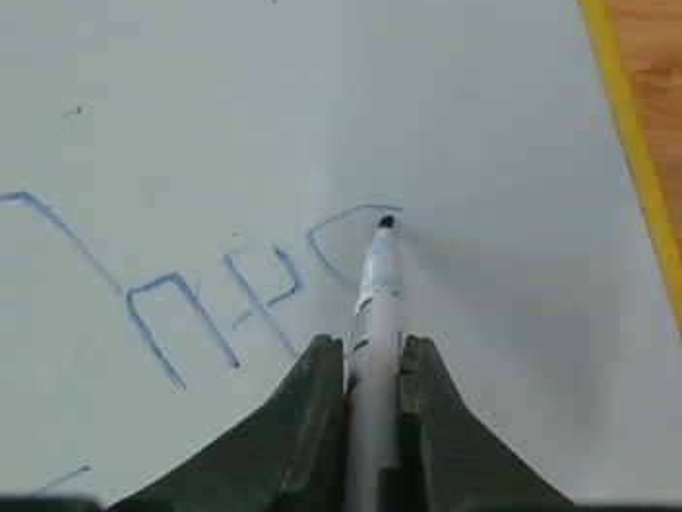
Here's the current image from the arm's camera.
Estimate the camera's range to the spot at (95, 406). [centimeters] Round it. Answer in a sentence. The spot at (95, 406) is at a depth of 21 cm.
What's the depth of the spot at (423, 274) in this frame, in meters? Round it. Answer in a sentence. The spot at (423, 274) has a depth from the camera of 0.19 m.
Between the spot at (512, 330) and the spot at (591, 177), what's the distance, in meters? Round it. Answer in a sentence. The straight-line distance between the spot at (512, 330) and the spot at (591, 177) is 0.04 m.
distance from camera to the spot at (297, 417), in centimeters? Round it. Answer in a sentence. The spot at (297, 417) is at a depth of 10 cm.
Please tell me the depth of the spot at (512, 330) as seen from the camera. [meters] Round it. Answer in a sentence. The z-distance from the camera to the spot at (512, 330) is 0.20 m.
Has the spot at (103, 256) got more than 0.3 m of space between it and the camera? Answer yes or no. no
